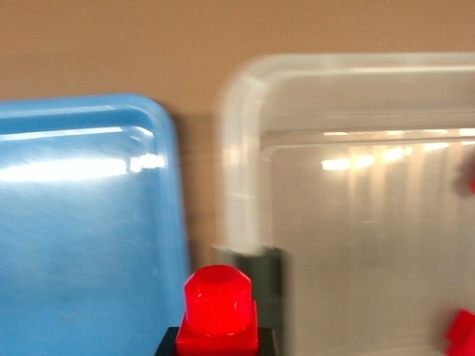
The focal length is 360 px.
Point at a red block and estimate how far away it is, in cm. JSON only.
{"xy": [216, 344], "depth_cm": 13.7}
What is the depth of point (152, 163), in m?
0.35
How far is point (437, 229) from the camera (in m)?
0.38
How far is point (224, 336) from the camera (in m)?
0.14
